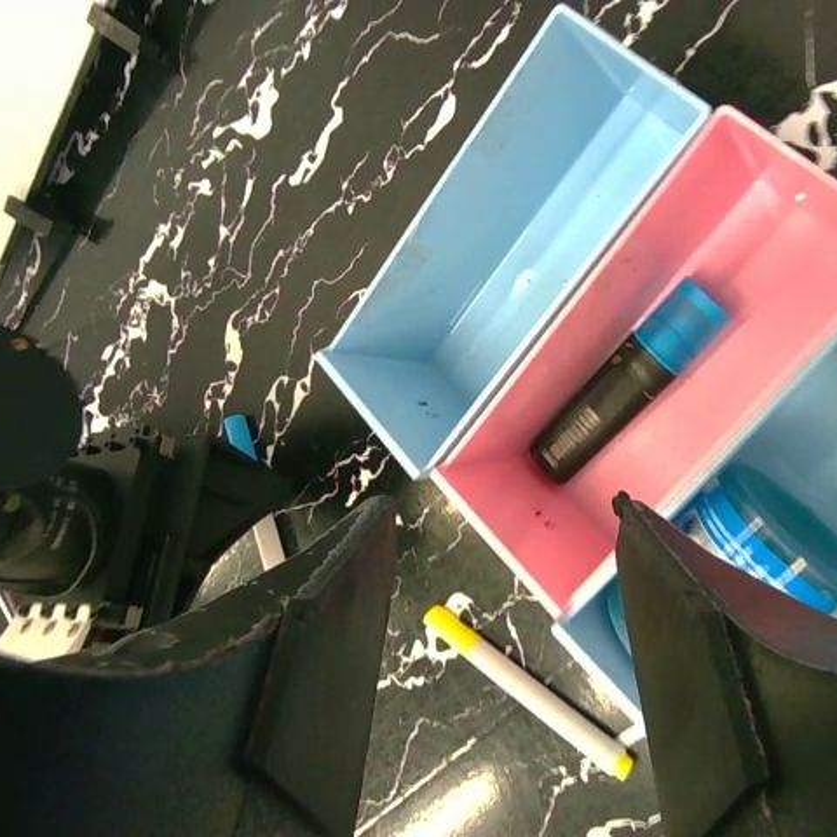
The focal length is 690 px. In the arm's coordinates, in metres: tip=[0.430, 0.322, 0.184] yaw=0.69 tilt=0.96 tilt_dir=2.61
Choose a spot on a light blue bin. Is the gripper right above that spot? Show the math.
Light blue bin: at (585, 126)
Where the gripper would land: (671, 472)
Gap right in the picture ≈ -0.032 m
Gap up in the picture ≈ 0.151 m
Picture right, in the arm's axes = (cos(yaw), sin(yaw)) = (cos(0.69), sin(0.69)) = (0.771, 0.637)
Picture up, in the arm's axes = (-sin(yaw), cos(yaw)) = (-0.637, 0.771)
Move = gap right × picture right + gap up × picture up = -0.032 × (0.771, 0.637) + 0.151 × (-0.637, 0.771) = (-0.121, 0.096) m
Target = tip + move = (0.430, 0.322) + (-0.121, 0.096) = (0.309, 0.418) m
Distance to move = √((-0.121)² + 0.096²) = 0.154 m
Lined up (within 0.02 m)? 0.154 ≥ 0.02, so no
